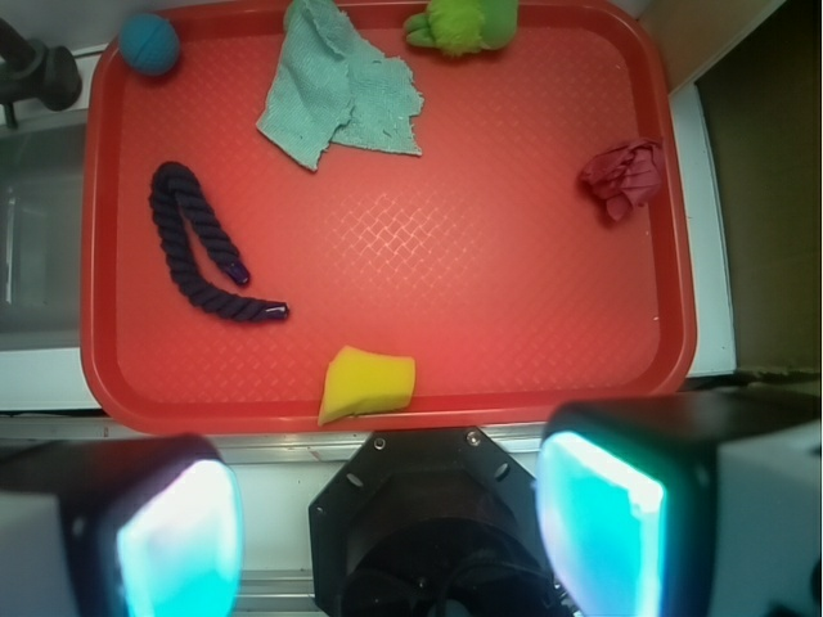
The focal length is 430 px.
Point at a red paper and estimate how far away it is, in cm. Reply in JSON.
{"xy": [623, 178], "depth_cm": 26.2}
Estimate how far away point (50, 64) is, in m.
0.273
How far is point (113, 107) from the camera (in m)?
0.290
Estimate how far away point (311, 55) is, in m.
0.275
